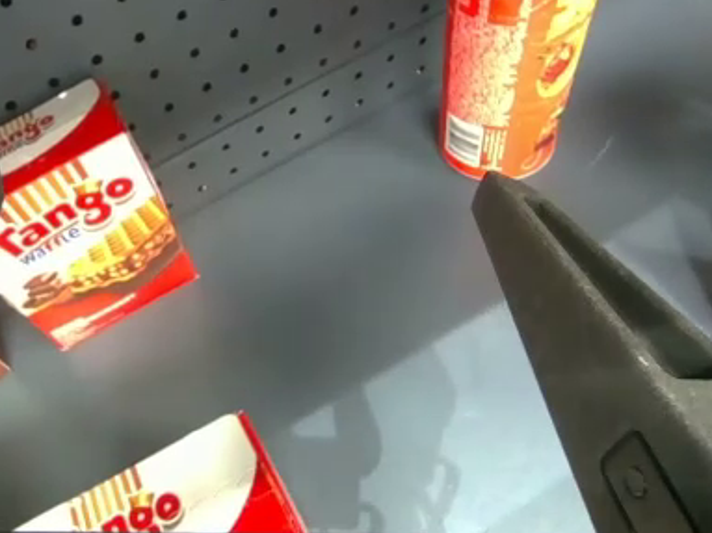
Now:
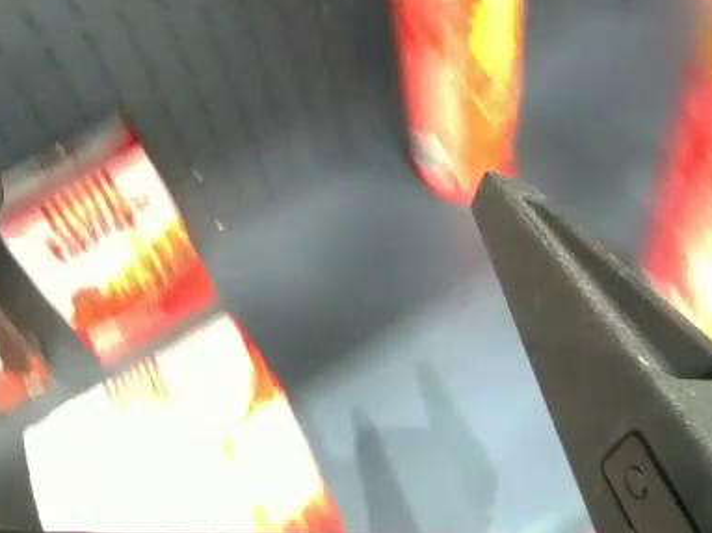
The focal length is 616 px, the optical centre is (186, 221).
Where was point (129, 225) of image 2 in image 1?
[102, 214]
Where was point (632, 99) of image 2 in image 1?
[703, 76]
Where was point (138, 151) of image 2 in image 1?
[120, 135]
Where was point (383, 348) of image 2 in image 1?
[389, 367]
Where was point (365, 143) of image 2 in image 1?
[382, 104]
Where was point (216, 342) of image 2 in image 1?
[207, 445]
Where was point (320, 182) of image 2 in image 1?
[327, 149]
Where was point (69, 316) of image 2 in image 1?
[29, 308]
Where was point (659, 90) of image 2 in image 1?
out of view
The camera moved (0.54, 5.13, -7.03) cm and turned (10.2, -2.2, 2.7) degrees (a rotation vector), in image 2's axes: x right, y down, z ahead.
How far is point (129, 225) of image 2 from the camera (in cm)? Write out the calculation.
In image 1: (102, 214)
Lens distortion: small
With the camera's turn undone = (102, 214) rotated by (-10.2, 2.2, -2.7) degrees = (127, 328)
Shift in y = 328 - 225 = 103 px
Pixels from centre = 328 - 221 = 107 px
Depth = (focal length * move down - pixels from centre * move ahead) / shift = (616 * 5.13 - 107 * (-7.03)) / 103 = (3160.08 - (-752.21)) / 103 = 3912.29 / 103 = 38.0 cm
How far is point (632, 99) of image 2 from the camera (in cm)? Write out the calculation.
In image 1: (703, 76)
Lens distortion: small
With the camera's turn undone = (703, 76) rotated by (-10.2, 2.2, -2.7) degrees = (724, 161)
Shift in x = 724 - 632 = 92 px
Pixels from centre = 724 - 186 = 538 px
Depth = (focal length * move right - pixels from centre * move ahead) / shift = (616 * 0.54 - 538 * (-7.03)) / 92 = (332.64 - (-3782.14)) / 92 = 4114.78 / 92 = 44.7 cm
